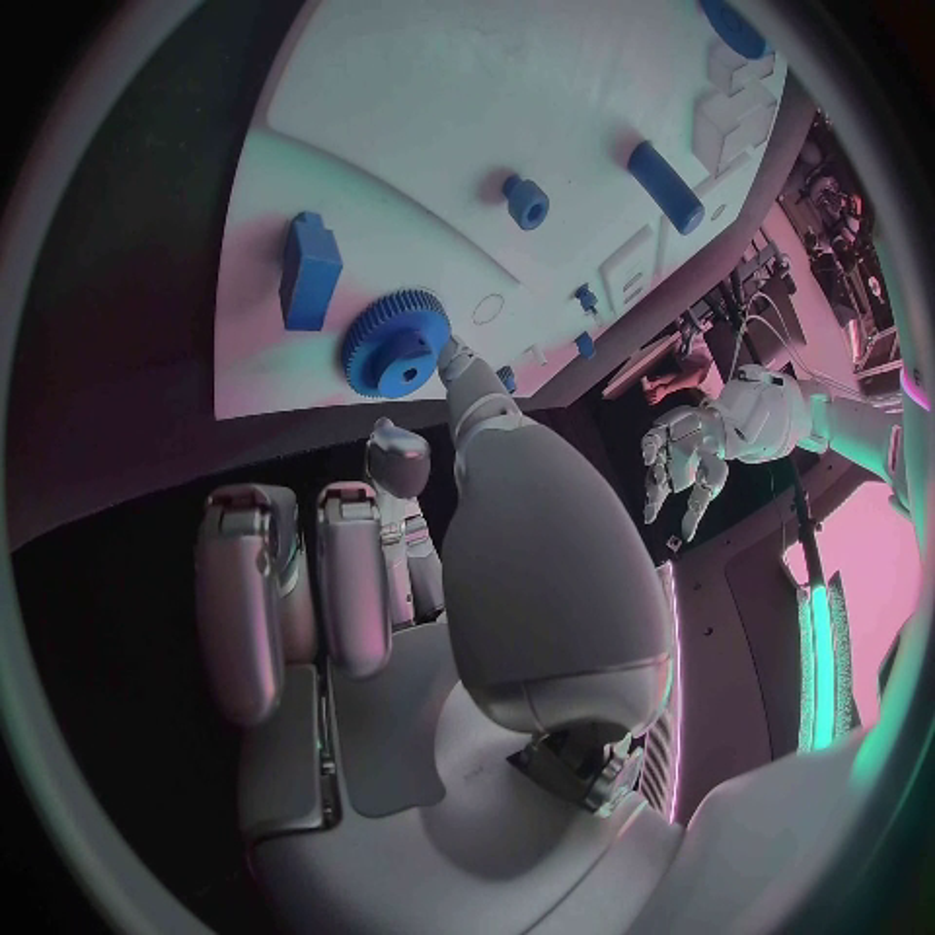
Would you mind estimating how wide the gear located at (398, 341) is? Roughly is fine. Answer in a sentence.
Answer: My estimate is 55 millimeters.
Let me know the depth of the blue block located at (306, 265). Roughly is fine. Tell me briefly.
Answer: Close to 52 millimeters.
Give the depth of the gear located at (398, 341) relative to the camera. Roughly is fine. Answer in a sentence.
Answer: I'd estimate 114 millimeters.
